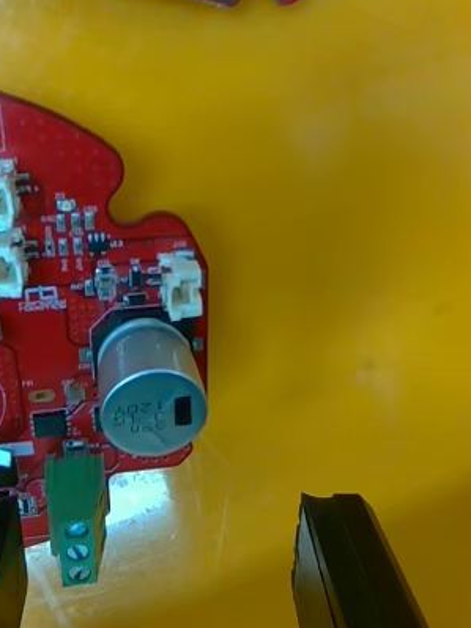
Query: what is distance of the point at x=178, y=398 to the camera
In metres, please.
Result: 0.094 metres, roughly.
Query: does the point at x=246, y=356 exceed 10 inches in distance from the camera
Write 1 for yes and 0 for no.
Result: 0
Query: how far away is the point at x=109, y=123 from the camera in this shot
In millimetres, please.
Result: Around 99 millimetres.
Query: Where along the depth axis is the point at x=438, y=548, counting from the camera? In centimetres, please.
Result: Approximately 15.1 centimetres.
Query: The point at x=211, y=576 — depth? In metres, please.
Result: Looks like 0.139 metres.
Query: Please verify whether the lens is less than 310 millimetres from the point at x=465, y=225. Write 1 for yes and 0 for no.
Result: 1
